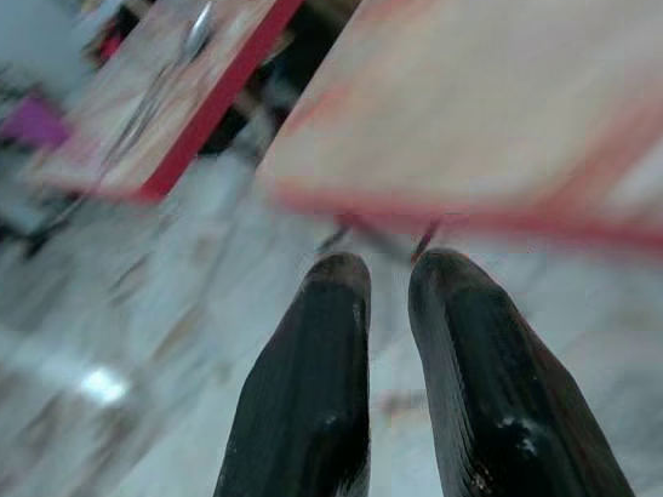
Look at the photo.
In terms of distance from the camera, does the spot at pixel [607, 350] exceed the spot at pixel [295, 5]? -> Yes
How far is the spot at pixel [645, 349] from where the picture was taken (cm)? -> 82.0 centimeters
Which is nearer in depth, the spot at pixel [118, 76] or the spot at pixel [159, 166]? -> The spot at pixel [159, 166]
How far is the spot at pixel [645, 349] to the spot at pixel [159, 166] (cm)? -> 83.3 centimeters
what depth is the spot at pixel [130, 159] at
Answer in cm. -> 45.4 centimeters
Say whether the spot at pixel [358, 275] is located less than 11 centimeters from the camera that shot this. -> Yes
